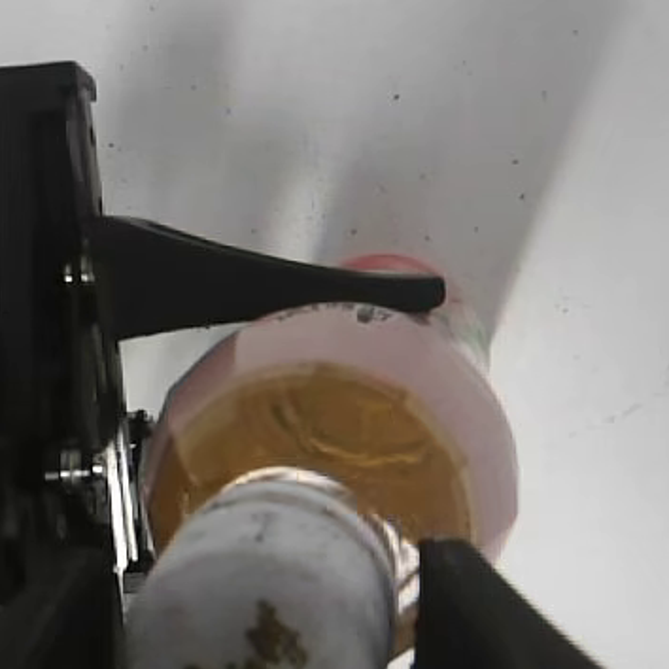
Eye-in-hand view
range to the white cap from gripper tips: 2.9 centimeters
